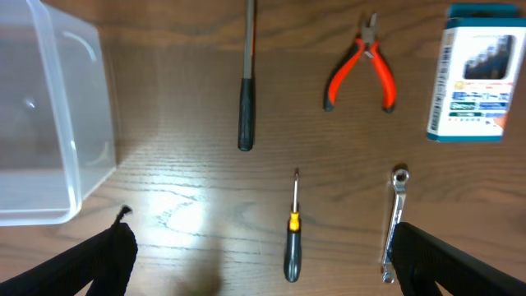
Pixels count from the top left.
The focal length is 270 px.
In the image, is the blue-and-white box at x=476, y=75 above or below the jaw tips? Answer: above
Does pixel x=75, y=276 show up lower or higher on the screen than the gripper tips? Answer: lower
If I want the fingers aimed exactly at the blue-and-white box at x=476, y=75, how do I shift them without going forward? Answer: right: 23.2 cm and up: 2.3 cm
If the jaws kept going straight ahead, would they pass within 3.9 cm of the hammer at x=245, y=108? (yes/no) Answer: yes
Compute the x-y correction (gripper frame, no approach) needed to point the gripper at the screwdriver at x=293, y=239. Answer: right: 4.1 cm and down: 17.5 cm
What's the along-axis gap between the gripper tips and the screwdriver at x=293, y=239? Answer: approx. 18.6 cm
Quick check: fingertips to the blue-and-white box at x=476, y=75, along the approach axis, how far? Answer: approx. 22.2 cm
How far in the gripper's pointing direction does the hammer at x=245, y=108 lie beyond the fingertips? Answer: approx. 21.5 cm
